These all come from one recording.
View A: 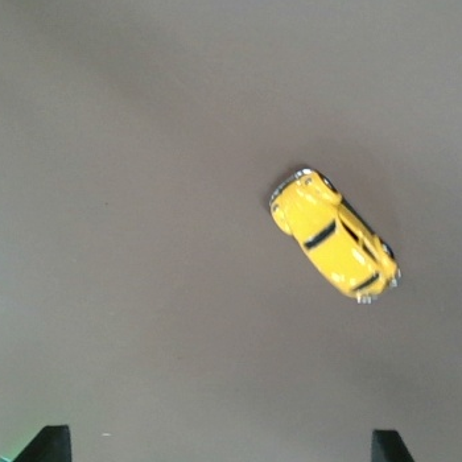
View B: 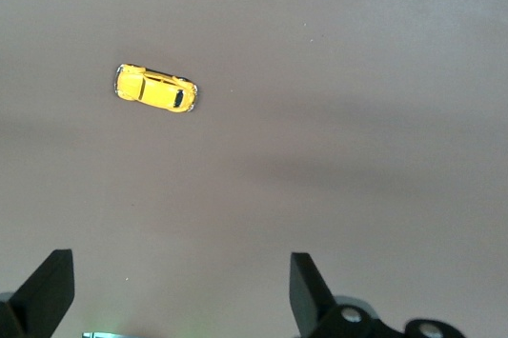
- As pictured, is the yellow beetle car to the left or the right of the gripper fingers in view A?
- Right.
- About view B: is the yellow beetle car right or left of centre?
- Left.
